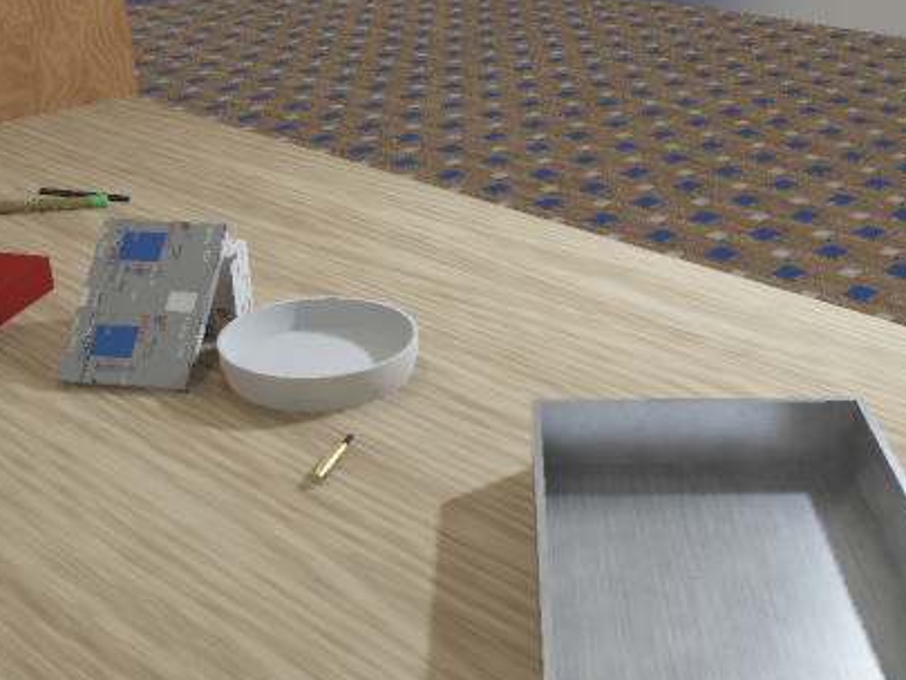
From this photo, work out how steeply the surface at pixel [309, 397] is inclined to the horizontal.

78 deg

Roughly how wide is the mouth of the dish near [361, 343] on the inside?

11.4 cm

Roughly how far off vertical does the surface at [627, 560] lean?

90 deg

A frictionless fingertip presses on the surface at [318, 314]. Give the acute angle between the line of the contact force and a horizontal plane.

9 deg

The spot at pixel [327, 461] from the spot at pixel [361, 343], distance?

15.5 cm

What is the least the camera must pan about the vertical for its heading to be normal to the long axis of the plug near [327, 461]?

72 deg

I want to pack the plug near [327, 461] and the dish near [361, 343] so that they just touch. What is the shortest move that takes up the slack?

3.7 cm

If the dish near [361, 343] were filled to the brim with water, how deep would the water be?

1.9 cm

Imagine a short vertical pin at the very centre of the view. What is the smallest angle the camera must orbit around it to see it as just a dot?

66 deg

